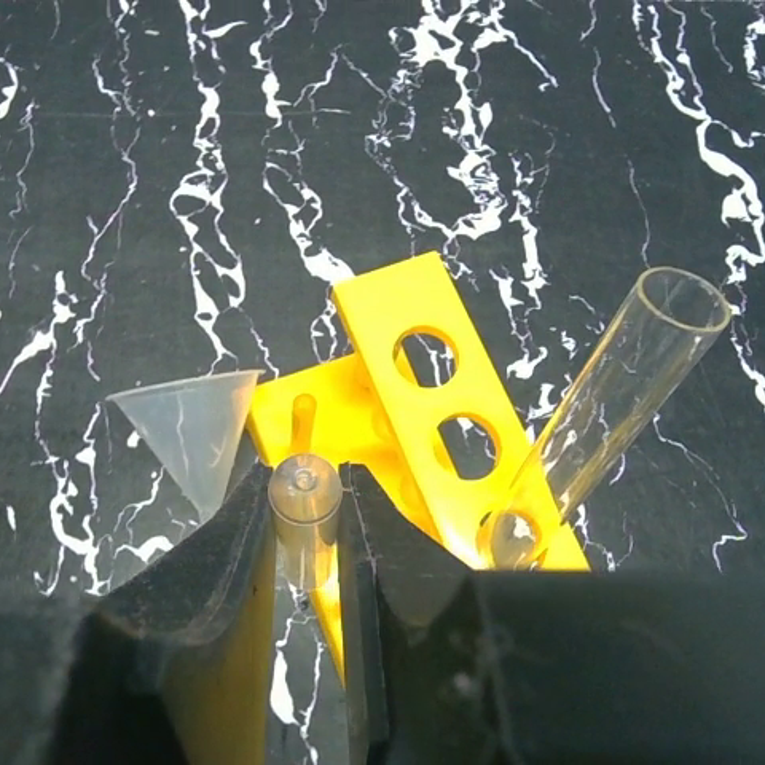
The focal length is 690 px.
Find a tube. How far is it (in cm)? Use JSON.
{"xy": [665, 327], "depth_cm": 13.0}
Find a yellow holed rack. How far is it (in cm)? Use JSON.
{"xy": [435, 498], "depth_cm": 21.0}
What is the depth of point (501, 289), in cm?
33.6
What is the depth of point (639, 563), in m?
0.296
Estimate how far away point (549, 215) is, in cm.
35.1
